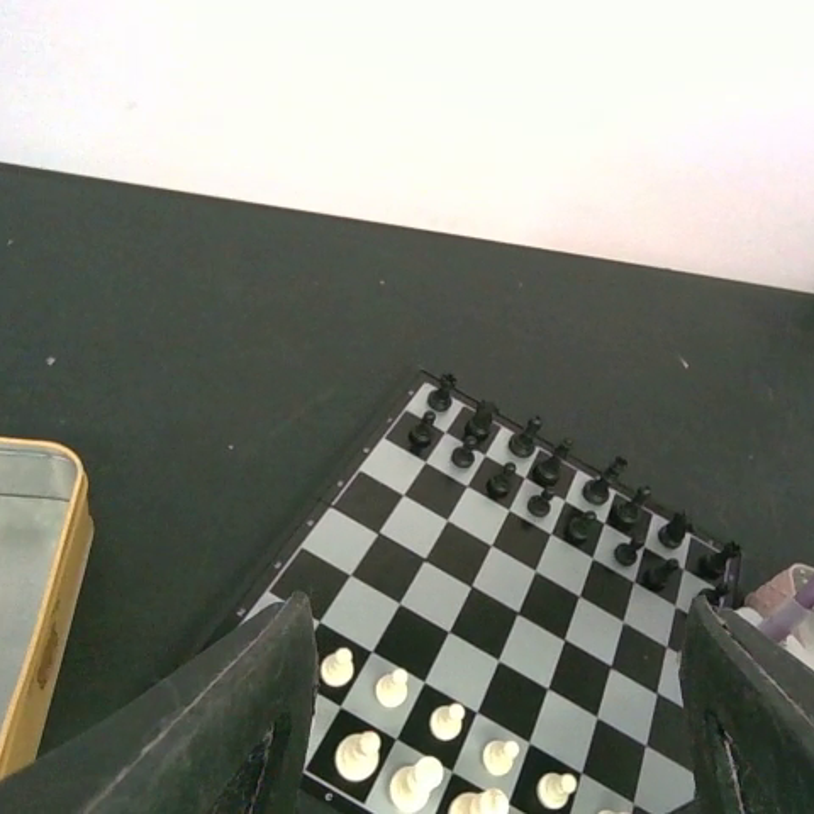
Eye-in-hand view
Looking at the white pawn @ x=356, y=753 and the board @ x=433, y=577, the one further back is the board.
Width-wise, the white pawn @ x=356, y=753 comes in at 2 centimetres.
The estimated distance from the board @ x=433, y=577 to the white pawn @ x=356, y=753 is 10 centimetres.
